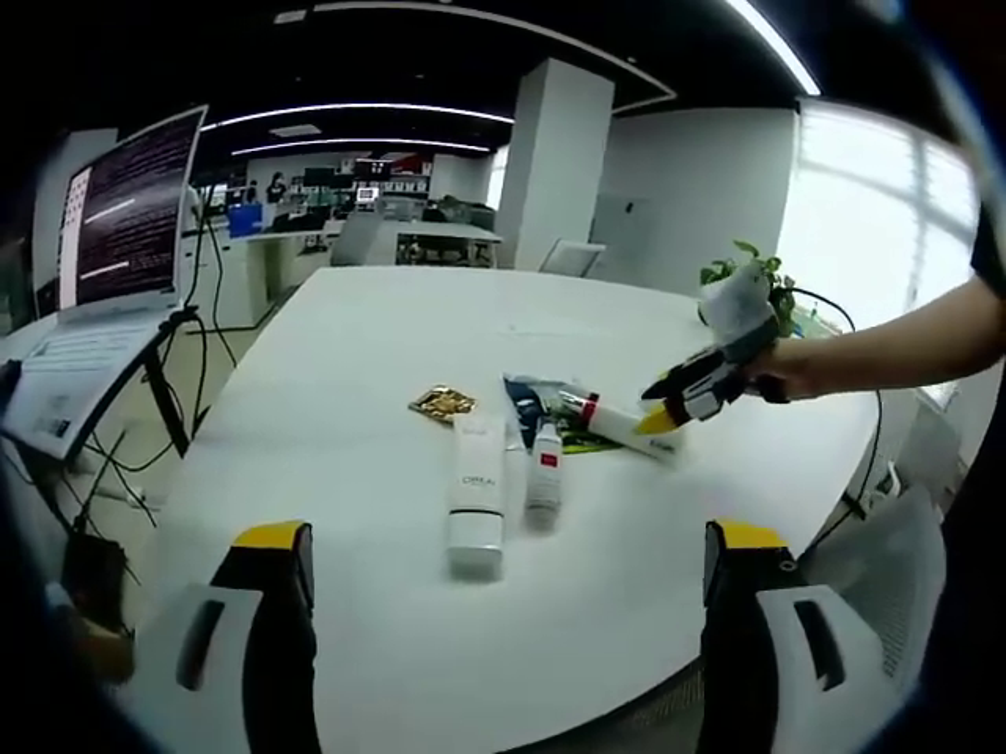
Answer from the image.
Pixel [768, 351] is 173 mm above the work surface.
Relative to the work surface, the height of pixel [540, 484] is 29 mm.
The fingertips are 129 mm off the work surface.
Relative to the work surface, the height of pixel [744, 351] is 165 mm.
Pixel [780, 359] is 172 mm above the work surface.
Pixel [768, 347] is 176 mm above the work surface.
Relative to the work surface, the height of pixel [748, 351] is 167 mm.
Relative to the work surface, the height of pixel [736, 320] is 189 mm.
